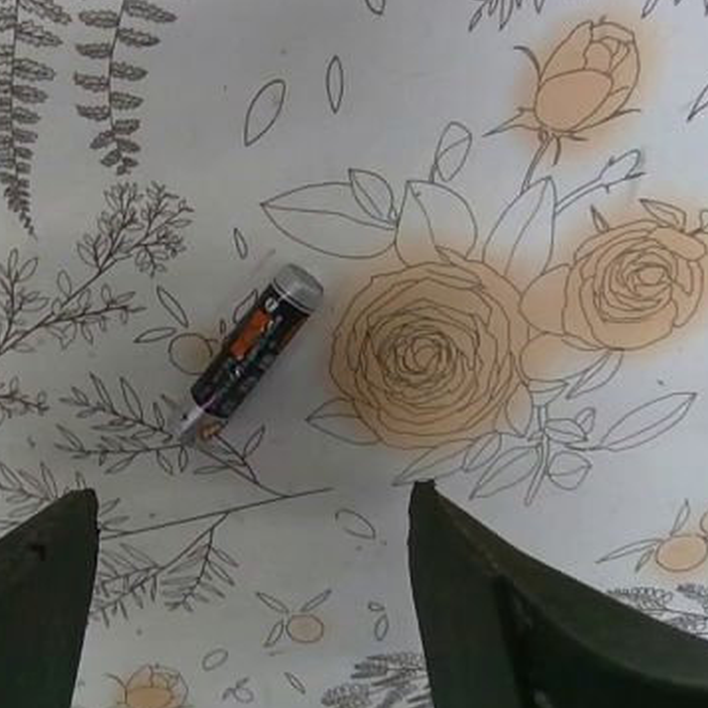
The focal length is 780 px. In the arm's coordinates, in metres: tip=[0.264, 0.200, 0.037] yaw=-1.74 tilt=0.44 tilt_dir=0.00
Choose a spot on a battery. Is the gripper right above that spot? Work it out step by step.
Battery: pixel (288, 302)
Where the gripper would land: (263, 452)
Gap right in the image ≈ 0.006 m
Gap up in the image ≈ 0.038 m
Image right, in the arm's axes = (cos(yaw), sin(yaw)) = (cos(-1.74), sin(-1.74)) = (-0.168, -0.986)
Image up, in the arm's axes = (-sin(yaw), cos(yaw)) = (0.986, -0.168)
Move = gap right × image right + gap up × image up = 0.006 × (-0.168, -0.986) + 0.038 × (0.986, -0.168) = (0.036, -0.012) m
New position = tip + move = (0.264, 0.200) + (0.036, -0.012) = (0.300, 0.188) m
Distance to move = √(0.036² + (-0.012)²) = 0.038 m
Lined up (within 0.02 m)? 0.038 ≥ 0.02, so no
